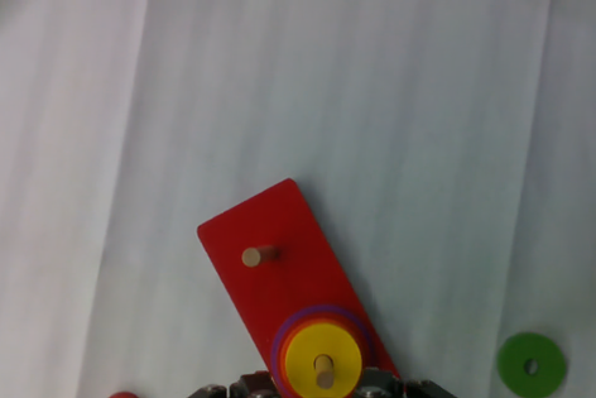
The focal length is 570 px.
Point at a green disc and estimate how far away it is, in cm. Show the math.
Pixel: (532, 367)
Opposite edges: (506, 340), (555, 389)
Apparent size = √((555 − 506)² + (389 − 340)²) = 69 px
True size ≈ 3.6 cm
Depth = focal length × true size / apparent size = 570 × 3.6 / 69 = 29.7 cm
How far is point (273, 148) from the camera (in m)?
0.312
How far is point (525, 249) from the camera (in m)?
0.310
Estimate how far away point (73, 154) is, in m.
0.311
